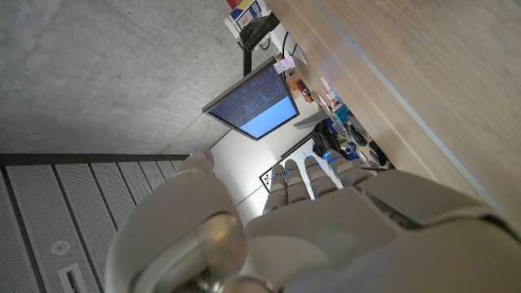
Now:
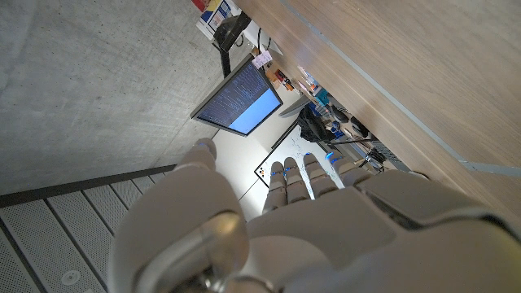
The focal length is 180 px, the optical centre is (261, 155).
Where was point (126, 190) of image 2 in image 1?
[131, 171]
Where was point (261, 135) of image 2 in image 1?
[272, 142]
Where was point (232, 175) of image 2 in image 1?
[237, 178]
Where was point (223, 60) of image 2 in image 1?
[245, 60]
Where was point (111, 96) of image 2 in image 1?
[132, 77]
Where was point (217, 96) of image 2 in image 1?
[232, 94]
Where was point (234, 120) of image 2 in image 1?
[247, 122]
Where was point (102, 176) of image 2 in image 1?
[112, 153]
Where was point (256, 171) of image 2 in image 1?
[262, 177]
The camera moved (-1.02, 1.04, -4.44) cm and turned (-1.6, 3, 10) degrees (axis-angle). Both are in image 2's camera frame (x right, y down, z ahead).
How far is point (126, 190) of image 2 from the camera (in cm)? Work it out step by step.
In image 1: (131, 171)
Lens distortion: small
With the camera's turn undone = (131, 171) rotated by (1.6, -3, -10) degrees = (121, 190)
Shift in x = 121 - 126 = -5 px, too small to triangulate
Estimated depth ≈ 160.3 cm
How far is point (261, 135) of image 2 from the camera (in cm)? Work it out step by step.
In image 1: (272, 142)
Lens distortion: small
With the camera's turn undone = (272, 142) rotated by (1.6, -3, -10) degrees = (260, 136)
Shift in x = 260 - 261 = -1 px, too small to triangulate
Estimated depth ≈ 243.0 cm
